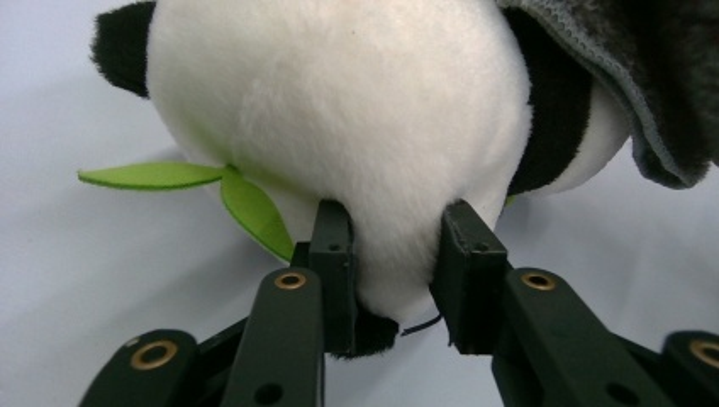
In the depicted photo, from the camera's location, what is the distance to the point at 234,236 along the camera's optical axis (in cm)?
16.3

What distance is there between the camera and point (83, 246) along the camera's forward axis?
0.14 meters

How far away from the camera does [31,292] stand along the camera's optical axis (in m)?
0.12

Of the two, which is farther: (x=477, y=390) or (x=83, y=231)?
(x=477, y=390)

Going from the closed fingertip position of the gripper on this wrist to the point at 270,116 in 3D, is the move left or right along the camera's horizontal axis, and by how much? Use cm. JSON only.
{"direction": "left", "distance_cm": 3.4}

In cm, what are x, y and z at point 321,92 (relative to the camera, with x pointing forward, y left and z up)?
(9.8, 1.0, 3.0)

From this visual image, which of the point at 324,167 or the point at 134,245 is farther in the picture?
the point at 134,245

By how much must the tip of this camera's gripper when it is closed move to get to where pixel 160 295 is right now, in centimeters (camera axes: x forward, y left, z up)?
(2.6, 8.6, -2.8)

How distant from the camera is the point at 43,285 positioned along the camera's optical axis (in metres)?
0.13

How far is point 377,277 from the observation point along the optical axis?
9.5 cm

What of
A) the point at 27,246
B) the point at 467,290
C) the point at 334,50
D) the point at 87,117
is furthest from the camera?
the point at 87,117

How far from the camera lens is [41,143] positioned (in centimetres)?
15.2

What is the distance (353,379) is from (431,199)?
9.7cm

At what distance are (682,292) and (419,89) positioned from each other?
11.40 inches

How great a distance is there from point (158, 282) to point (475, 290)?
0.12 m

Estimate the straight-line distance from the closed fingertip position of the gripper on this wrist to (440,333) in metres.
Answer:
0.09

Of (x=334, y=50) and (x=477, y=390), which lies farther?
(x=477, y=390)

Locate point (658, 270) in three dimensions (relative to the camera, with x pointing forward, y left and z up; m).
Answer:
(0.267, -0.219, -0.049)

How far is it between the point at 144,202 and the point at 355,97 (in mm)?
111

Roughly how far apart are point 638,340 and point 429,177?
0.22 metres

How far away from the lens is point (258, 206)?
109 millimetres

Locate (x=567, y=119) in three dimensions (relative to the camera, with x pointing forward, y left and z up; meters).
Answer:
(0.136, -0.077, 0.031)

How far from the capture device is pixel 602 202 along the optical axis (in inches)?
11.22

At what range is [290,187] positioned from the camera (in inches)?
3.96

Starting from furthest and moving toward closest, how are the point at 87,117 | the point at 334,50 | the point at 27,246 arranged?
the point at 87,117
the point at 27,246
the point at 334,50

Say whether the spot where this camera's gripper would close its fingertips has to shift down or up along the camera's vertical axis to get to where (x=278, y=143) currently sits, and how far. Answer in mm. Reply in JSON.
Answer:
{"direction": "up", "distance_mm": 23}

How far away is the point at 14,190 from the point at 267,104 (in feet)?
0.37
